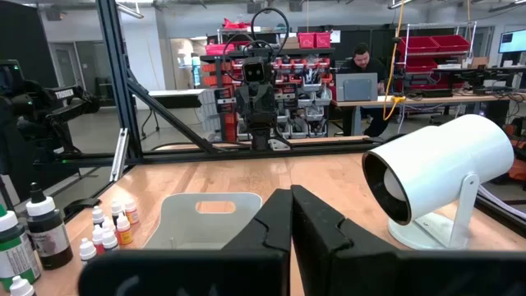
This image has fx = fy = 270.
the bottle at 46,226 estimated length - 116 mm
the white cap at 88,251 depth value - 343 mm
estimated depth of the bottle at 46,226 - 343 mm
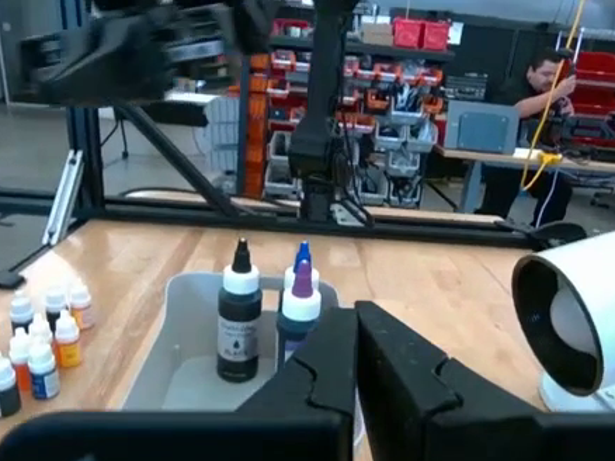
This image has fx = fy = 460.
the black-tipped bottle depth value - 348 mm
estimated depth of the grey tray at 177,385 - 363 mm
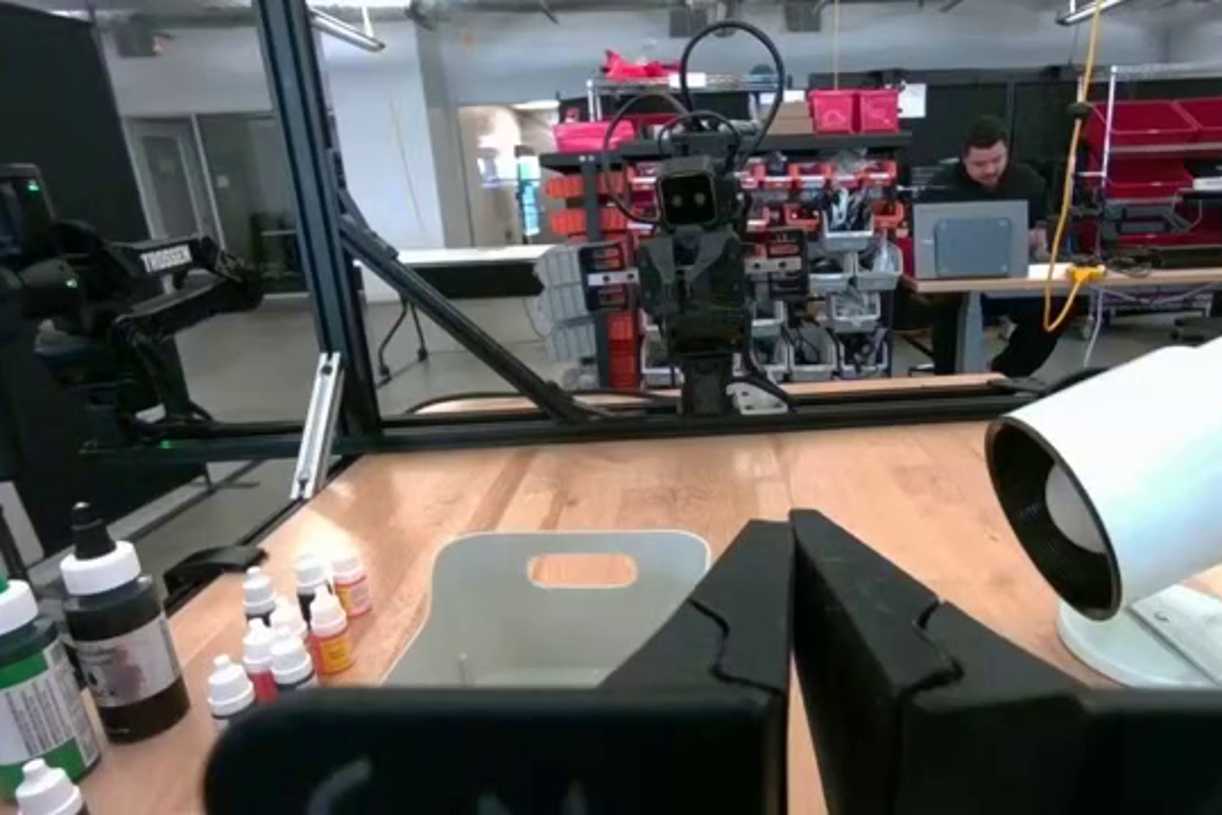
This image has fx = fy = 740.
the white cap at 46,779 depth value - 283 mm
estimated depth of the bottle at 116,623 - 343 mm
